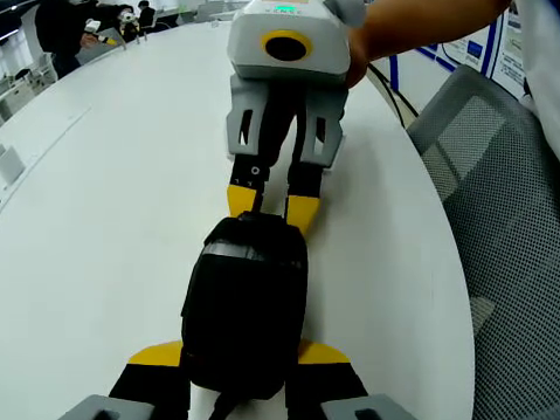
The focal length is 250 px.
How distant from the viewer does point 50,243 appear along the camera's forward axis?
16.2 centimetres

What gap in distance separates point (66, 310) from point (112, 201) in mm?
117

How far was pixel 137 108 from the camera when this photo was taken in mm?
341

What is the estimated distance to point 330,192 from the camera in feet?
0.76

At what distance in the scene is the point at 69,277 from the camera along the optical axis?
5.73 inches

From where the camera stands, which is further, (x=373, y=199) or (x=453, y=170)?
(x=453, y=170)

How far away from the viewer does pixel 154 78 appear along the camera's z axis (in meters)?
0.45

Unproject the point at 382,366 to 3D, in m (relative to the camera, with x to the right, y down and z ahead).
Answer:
(0.074, 0.103, 0.133)

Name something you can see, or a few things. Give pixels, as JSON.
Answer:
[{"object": "adapter", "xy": [6, 164]}]

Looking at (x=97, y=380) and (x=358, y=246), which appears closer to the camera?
(x=97, y=380)

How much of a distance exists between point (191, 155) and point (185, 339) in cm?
22.2

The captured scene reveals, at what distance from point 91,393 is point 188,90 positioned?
44.8 cm

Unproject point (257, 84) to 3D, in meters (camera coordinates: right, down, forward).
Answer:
(-0.013, -0.090, 0.161)

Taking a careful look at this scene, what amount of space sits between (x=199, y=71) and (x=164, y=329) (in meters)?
0.51

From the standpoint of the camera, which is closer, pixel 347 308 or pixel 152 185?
pixel 347 308

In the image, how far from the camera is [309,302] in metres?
0.16

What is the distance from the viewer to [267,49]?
11.5 cm

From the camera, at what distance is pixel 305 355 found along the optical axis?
3.42 inches
